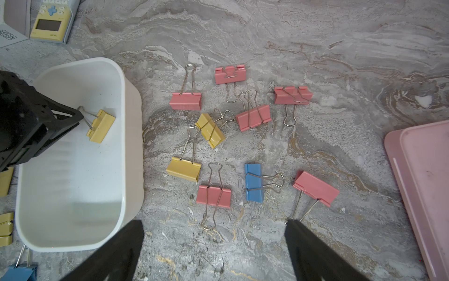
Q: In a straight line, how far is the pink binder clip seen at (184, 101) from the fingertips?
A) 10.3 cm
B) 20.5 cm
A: B)
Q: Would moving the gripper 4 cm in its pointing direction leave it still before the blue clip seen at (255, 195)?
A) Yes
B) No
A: A)
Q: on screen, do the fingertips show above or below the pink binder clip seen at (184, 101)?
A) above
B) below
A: B)
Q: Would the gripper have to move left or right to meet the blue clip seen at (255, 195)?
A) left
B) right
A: B)
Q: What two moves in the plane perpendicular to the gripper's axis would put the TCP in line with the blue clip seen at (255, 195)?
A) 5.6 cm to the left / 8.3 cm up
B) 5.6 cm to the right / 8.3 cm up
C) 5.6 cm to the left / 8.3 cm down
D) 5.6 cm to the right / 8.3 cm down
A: D)
